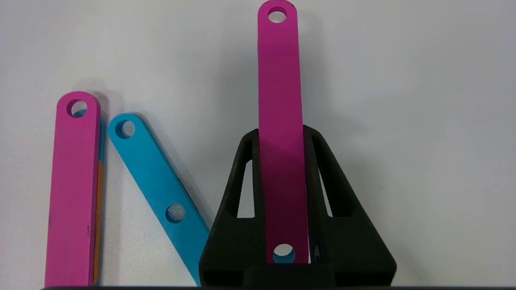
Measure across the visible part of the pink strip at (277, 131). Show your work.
True span ≈ 2.1 cm
Opposite edges: (258, 133), (303, 130)
Span in pixels = √((303 − 258)² + (133 − 130)²) = 45 px
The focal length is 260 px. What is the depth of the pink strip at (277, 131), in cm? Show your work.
Depth = focal length × true span ÷ span in pixels = 260 × 2.1 ÷ 45 = 12.1 cm
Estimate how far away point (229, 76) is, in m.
0.149
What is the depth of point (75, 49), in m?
0.144
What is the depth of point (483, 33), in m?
0.164
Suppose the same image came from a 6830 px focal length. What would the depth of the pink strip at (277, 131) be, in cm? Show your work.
Depth = focal length × true span ÷ span in pixels = 6830 × 2.1 ÷ 45 = 318.7 cm
